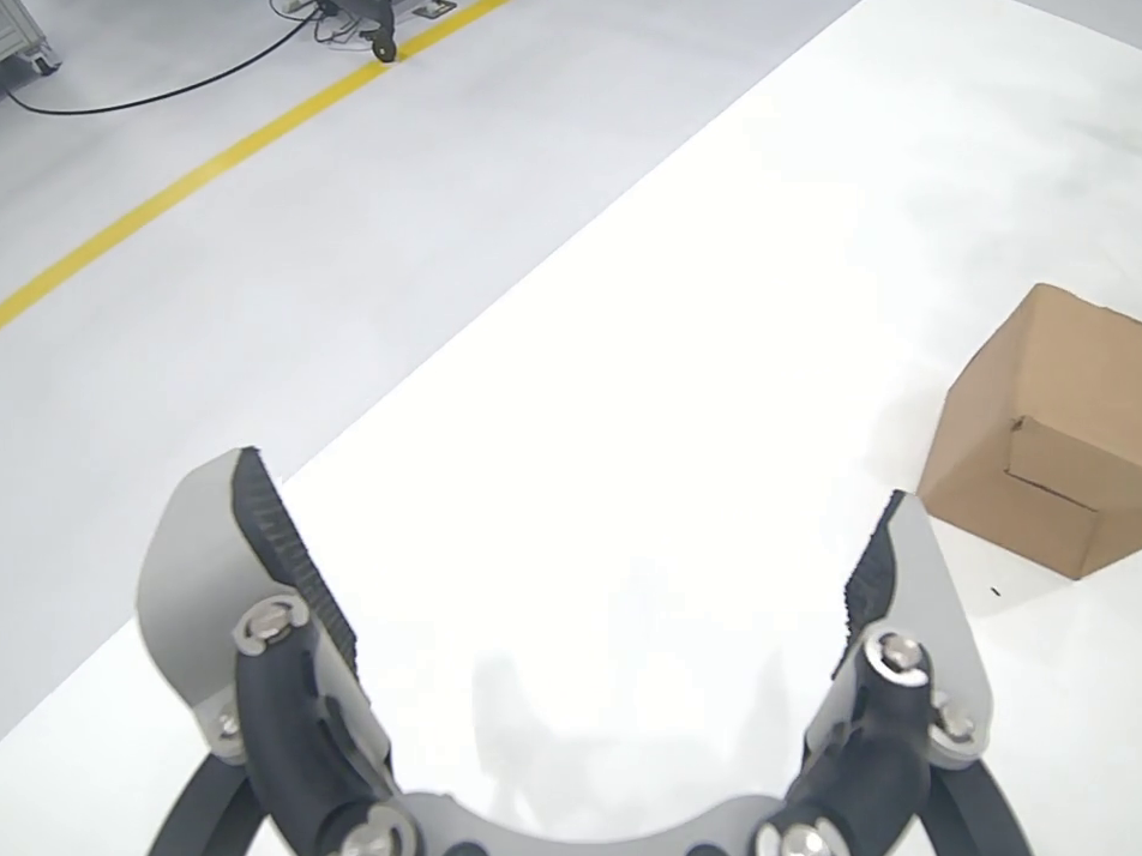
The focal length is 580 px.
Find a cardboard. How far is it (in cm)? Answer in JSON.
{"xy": [1077, 442], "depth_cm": 20.8}
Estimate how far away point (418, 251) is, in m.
1.30
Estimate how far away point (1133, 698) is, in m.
0.23
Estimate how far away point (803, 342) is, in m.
0.33
